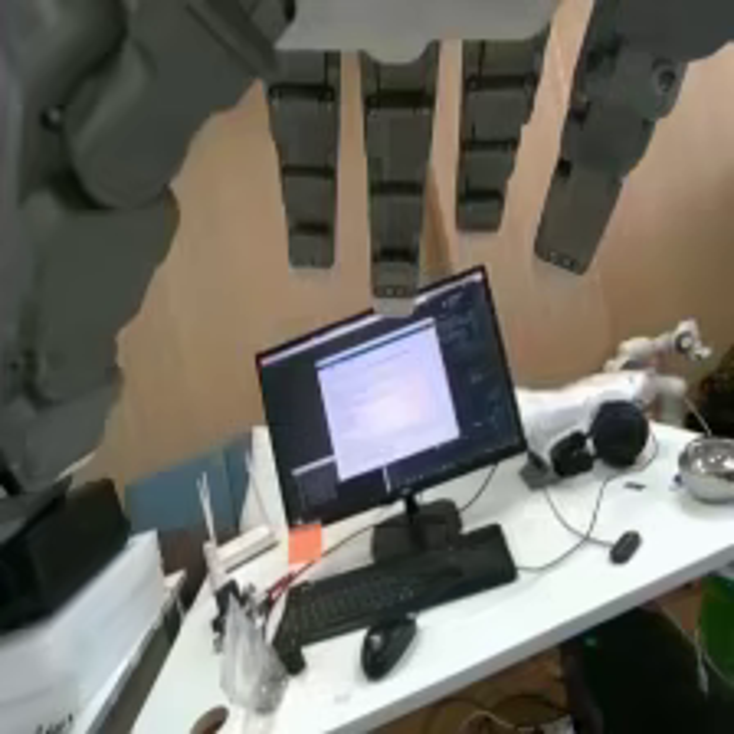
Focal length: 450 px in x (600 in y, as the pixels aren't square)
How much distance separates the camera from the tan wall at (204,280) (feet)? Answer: Around 8.3 ft.
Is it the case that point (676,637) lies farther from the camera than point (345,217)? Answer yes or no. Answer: No.
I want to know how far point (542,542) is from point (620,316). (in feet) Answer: Around 7.7 ft.
